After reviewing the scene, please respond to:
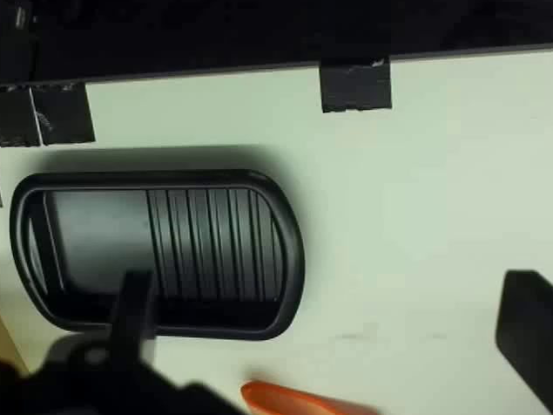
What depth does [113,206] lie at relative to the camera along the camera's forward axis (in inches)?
21.43

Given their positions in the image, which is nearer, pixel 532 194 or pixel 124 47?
pixel 532 194

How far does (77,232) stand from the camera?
56.2cm

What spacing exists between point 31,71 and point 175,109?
3.078 feet

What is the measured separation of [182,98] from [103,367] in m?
0.41

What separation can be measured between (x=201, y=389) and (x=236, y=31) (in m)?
1.20

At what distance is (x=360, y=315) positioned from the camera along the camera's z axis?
1.805 ft

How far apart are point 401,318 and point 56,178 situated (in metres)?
0.31

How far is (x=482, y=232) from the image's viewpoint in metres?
0.51

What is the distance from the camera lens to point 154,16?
4.079 feet

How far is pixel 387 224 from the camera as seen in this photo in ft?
1.69

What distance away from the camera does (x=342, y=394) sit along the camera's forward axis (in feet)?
1.92

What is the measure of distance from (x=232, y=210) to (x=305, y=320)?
11.9 cm

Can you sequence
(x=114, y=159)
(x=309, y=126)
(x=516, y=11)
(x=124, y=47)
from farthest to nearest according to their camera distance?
(x=124, y=47), (x=516, y=11), (x=114, y=159), (x=309, y=126)

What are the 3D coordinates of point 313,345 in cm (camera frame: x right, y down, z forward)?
(3.1, 12.2, 57.0)

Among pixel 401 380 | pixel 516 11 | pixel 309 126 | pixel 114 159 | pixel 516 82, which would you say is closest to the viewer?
pixel 516 82

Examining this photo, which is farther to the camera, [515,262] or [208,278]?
[208,278]

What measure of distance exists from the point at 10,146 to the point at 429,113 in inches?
13.67

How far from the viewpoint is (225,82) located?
0.49 meters

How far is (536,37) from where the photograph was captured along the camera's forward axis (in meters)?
1.17

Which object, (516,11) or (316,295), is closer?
(316,295)

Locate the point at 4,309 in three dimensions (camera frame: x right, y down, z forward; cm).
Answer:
(-27.1, 10.2, 61.0)

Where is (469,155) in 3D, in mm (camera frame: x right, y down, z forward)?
(138, -37, 483)
